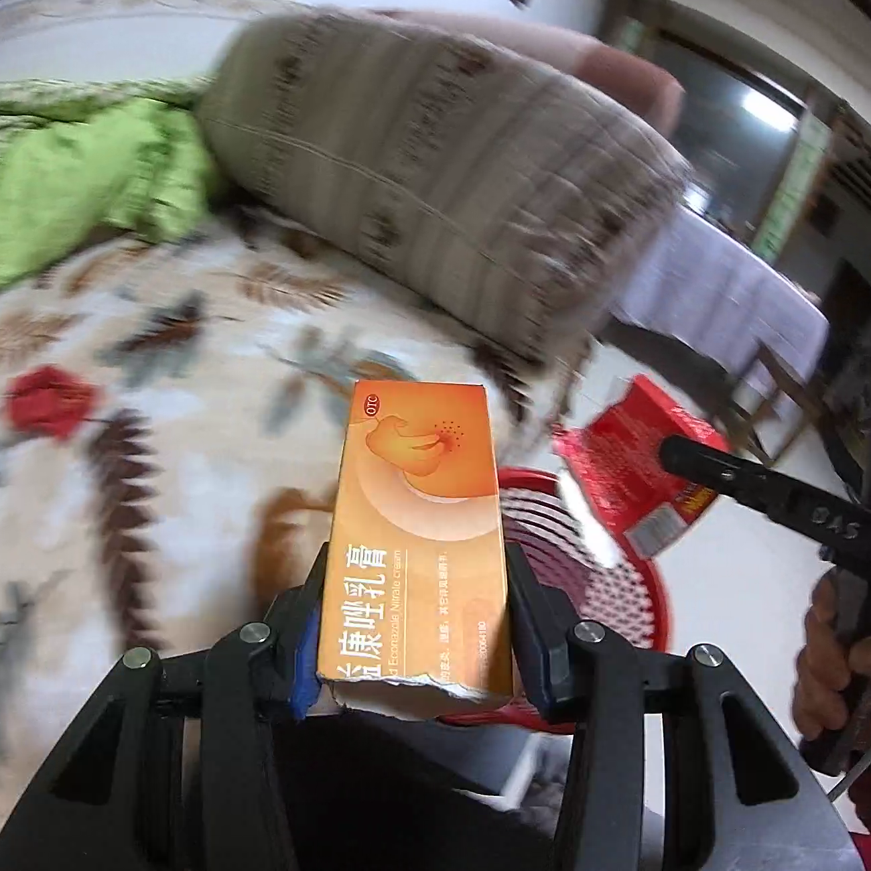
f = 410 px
[INFO] the box at column 415, row 630 breadth: 4.4 centimetres
[INFO] Euclidean distance the green quilt at column 139, row 152 to the box at column 415, row 630: 79.0 centimetres
[INFO] the box at column 415, row 630 range from camera: 8.8 centimetres
[INFO] the green quilt at column 139, row 152 distance to camera: 42.9 centimetres
